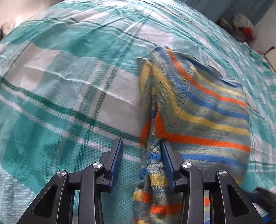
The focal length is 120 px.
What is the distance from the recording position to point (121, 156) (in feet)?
0.343

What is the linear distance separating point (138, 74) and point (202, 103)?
9.2 centimetres

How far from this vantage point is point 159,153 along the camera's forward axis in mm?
105

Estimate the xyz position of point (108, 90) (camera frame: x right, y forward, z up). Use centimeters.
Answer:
(-3.2, 13.2, 2.3)

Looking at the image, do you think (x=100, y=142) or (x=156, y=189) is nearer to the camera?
(x=156, y=189)

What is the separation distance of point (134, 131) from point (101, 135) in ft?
0.107

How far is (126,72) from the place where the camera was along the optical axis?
0.489ft

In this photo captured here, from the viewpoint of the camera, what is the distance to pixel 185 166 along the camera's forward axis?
7.4cm

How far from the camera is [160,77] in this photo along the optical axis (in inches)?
5.40

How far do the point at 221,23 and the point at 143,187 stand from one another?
2303 millimetres

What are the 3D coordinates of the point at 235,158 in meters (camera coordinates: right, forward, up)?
(0.125, 0.113, -0.060)

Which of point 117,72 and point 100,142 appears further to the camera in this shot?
point 117,72

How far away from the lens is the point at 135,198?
3.51 inches

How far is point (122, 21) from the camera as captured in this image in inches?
8.37

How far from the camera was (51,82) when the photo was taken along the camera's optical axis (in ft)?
0.385

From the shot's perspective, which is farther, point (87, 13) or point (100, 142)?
point (87, 13)

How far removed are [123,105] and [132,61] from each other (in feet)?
0.236
